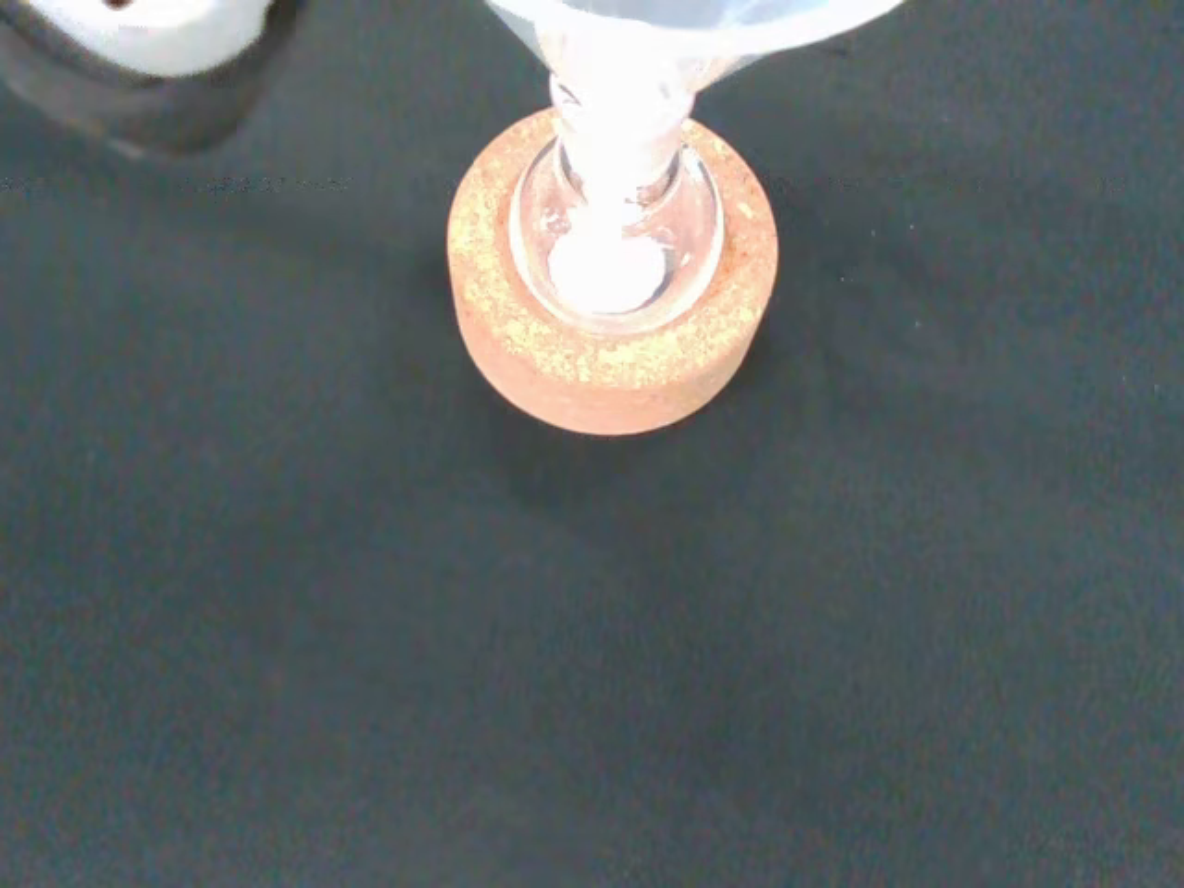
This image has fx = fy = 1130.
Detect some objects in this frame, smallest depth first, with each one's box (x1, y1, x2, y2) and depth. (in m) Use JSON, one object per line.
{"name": "clear plastic funnel", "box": [487, 0, 903, 333], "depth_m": 0.244}
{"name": "round-bottom glass flask", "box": [509, 78, 725, 335], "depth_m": 0.245}

